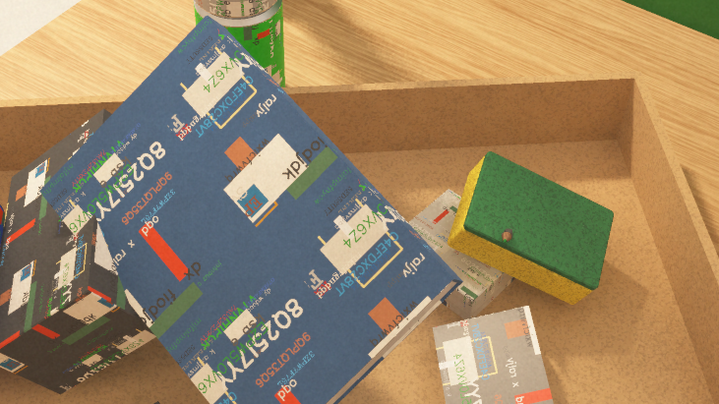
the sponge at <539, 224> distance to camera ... 0.79 m
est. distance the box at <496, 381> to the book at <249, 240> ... 0.20 m
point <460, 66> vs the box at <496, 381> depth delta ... 0.28 m
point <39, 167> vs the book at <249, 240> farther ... point <39, 167>
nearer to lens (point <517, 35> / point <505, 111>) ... point <505, 111>
